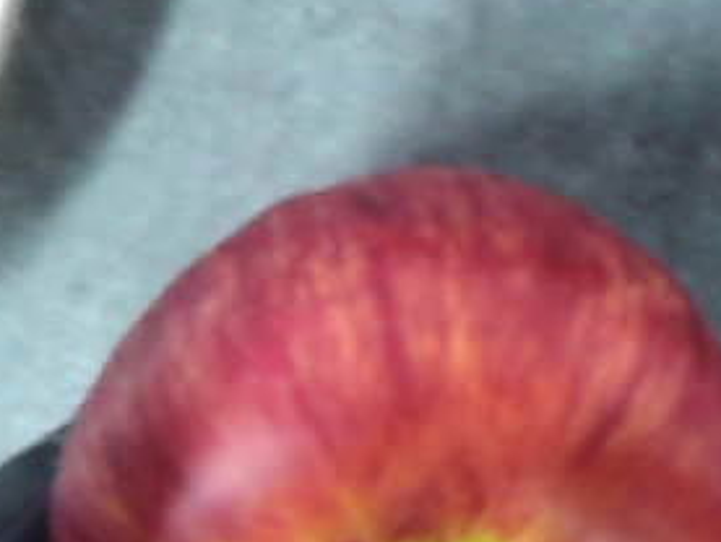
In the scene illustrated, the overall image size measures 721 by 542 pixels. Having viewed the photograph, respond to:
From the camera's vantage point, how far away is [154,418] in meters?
0.093

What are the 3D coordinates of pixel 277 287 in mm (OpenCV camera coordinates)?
(-7, 1, 94)

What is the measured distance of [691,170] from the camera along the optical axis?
15.0 centimetres

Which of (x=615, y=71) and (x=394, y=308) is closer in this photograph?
(x=394, y=308)

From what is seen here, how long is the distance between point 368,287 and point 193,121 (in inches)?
3.16

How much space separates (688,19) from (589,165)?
2.3 centimetres

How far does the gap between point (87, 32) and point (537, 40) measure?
0.064 metres

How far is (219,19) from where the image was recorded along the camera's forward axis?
163 millimetres

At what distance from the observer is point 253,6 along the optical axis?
16.2cm

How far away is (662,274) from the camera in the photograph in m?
0.102

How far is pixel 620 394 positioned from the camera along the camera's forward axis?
0.297 feet

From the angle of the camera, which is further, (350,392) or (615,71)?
(615,71)

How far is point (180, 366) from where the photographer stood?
3.68 inches

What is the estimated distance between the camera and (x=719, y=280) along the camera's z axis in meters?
0.151

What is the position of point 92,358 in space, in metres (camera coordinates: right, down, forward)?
(-0.038, 0.012, 0.171)

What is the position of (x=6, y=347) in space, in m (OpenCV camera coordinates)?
(-0.051, 0.011, 0.173)

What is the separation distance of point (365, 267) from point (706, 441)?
0.030m

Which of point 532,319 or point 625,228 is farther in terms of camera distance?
point 625,228

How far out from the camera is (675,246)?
0.152 metres

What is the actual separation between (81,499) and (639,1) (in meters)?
0.096
